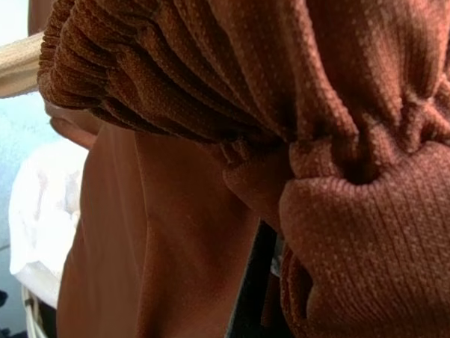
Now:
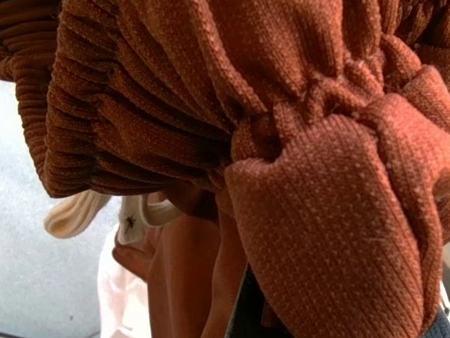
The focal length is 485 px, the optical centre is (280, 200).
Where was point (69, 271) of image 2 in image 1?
out of view
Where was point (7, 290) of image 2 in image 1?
out of view
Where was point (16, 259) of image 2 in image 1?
out of view
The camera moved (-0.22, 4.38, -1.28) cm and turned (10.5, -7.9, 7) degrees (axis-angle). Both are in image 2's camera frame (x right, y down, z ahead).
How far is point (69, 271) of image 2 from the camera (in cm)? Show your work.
In image 1: out of view, so can't triangulate
Estimated depth ≈ 87.5 cm
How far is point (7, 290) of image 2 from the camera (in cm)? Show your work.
In image 1: out of view, so can't triangulate
Estimated depth ≈ 85.7 cm
